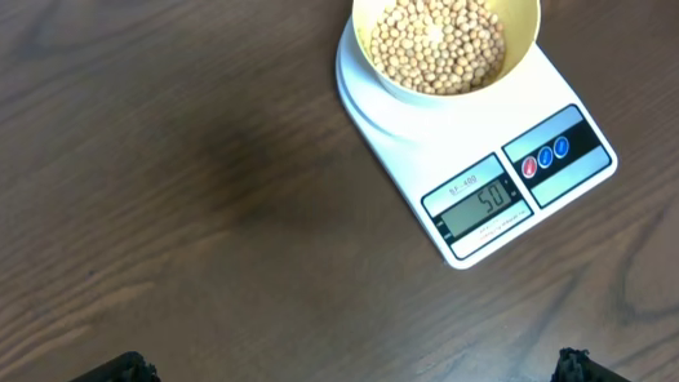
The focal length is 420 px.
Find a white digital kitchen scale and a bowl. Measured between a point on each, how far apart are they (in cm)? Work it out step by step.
White digital kitchen scale: at (489, 163), depth ≈ 31.2 cm
Bowl: at (518, 32), depth ≈ 28.5 cm
Gap in the image plane ≈ 8.6 cm
Depth gap = 31.2 - 28.5 = 2.7 cm
Total distance = √(gap in the image plane² + depth gap²) = √(8.6² + 2.7²) = 9.0 cm
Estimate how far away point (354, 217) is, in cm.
33.1
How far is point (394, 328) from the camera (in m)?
0.315
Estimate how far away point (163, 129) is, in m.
0.352
